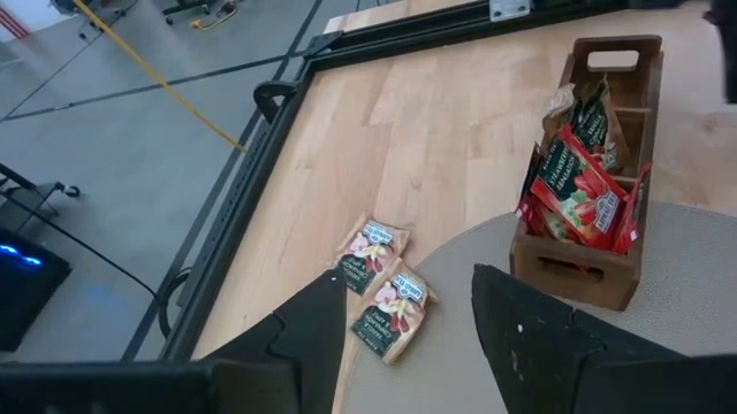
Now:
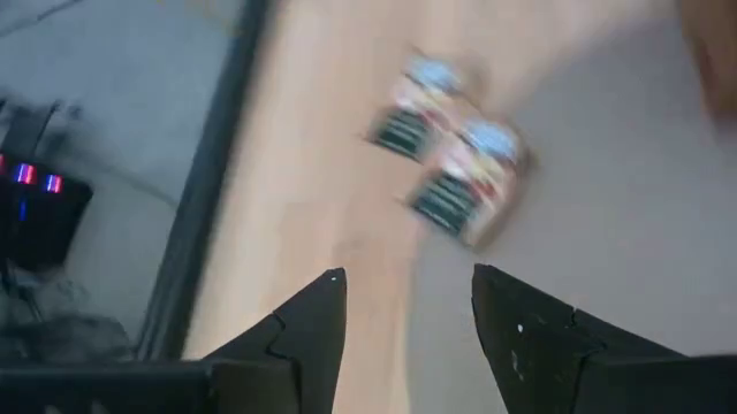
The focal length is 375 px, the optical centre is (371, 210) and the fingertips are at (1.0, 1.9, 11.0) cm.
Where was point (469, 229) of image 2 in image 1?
[388, 352]
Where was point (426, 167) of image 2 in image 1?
[365, 301]
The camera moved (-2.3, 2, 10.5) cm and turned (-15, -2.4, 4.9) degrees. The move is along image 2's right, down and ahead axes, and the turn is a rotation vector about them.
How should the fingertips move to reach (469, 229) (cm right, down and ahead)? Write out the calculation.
Same point in image 1: (388, 352)
Lens distortion: small
With the camera's turn undone = (388, 352) rotated by (15, 2.4, -4.9) degrees = (410, 246)
Parallax in x = 410 - 469 = -59 px
Pixels from centre = 410 - 371 = 39 px
Depth = (focal length * move right - pixels from centre * move ahead) / parallax = (375 * (-2.3) - 39 * 10.5) / (-59) = (-862.5 - 409.5) / (-59) = -1272 / (-59) = 21.6 cm
Right of the camera = (x - centre x) * depth / focal length = (469 - 371) * 21.6 / 375 = 5.6 cm
Down from the camera = (y - centre y) * depth / focal length = (229 - 210) * 21.6 / 375 = 1.1 cm
Offset = (right, down, depth) - fingertips = (5.6, 1.1, 21.6) - (1.0, 1.9, 11.0) = (4.6, -0.8, 10.6) cm
Between the fingers? no
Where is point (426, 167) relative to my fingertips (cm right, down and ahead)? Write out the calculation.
Same point in image 1: (365, 301)
Lens distortion: small
With the camera's turn undone = (365, 301) rotated by (15, 2.4, -4.9) degrees = (384, 201)
Parallax in x = 384 - 426 = -42 px
Pixels from centre = 384 - 371 = 13 px
Depth = (focal length * move right - pixels from centre * move ahead) / parallax = (375 * (-2.3) - 13 * 10.5) / (-42) = (-862.5 - 136.5) / (-42) = -999 / (-42) = 23.8 cm
Right of the camera = (x - centre x) * depth / focal length = (426 - 371) * 23.8 / 375 = 3.5 cm
Down from the camera = (y - centre y) * depth / focal length = (167 - 210) * 23.8 / 375 = -2.7 cm
Offset = (right, down, depth) - fingertips = (3.5, -2.7, 23.8) - (1.0, 1.9, 11.0) = (2.5, -4.6, 12.8) cm
Between the fingers? no
